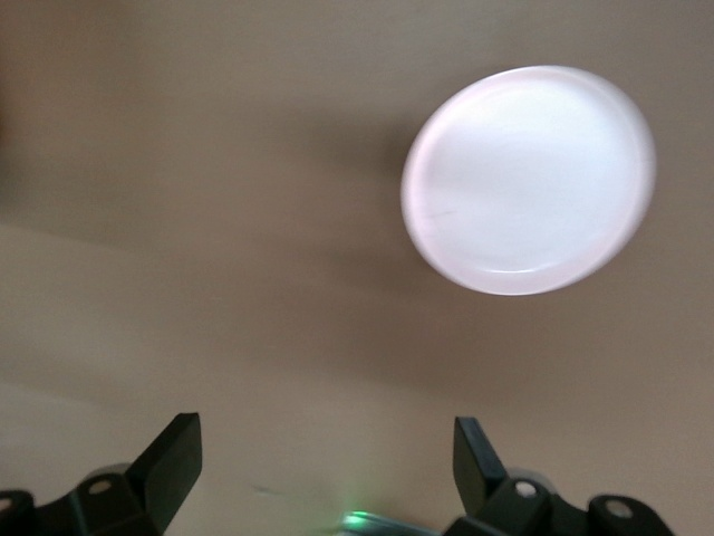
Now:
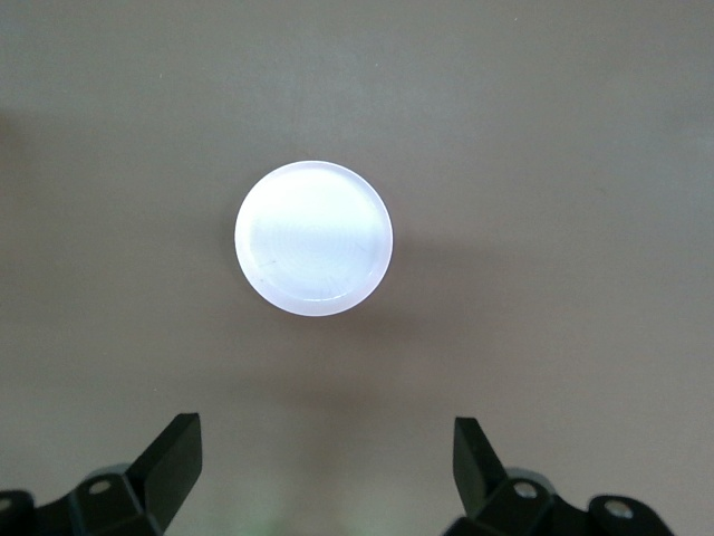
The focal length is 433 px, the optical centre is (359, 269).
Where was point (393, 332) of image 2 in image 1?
[593, 325]
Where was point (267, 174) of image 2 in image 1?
[467, 82]
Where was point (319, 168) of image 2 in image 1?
[557, 80]
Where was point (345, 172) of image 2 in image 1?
[597, 90]
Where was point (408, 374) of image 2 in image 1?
[597, 379]
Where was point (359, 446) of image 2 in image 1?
[507, 446]
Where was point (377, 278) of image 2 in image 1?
[601, 256]
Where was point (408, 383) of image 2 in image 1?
[593, 389]
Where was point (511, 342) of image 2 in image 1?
out of view
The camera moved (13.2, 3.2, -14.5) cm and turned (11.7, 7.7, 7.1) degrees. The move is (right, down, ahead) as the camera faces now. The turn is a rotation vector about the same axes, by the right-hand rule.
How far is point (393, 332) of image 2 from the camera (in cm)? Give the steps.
Match in image 1: (593, 325)
Lens distortion: small
Corrected for the turn = (593, 325) rotated by (-11.7, -7.7, -7.1) degrees = (540, 386)
Shift in x = 540 - 393 = 147 px
Pixels from centre = 540 - 359 = 181 px
Depth = (focal length * move right - pixels from centre * move ahead) / shift = (433 * 13.2 - 181 * (-14.5)) / 147 = (5715.6 - (-2624.5)) / 147 = 8340.1 / 147 = 56.7 cm
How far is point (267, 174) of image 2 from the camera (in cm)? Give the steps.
Match in image 1: (467, 82)
Lens distortion: small
Corrected for the turn = (467, 82) rotated by (-11.7, -7.7, -7.1) degrees = (385, 175)
Shift in x = 385 - 267 = 118 px
Pixels from centre = 385 - 359 = 26 px
Depth = (focal length * move right - pixels from centre * move ahead) / shift = (433 * 13.2 - 26 * (-14.5)) / 118 = (5715.6 - (-377)) / 118 = 6092.6 / 118 = 51.6 cm
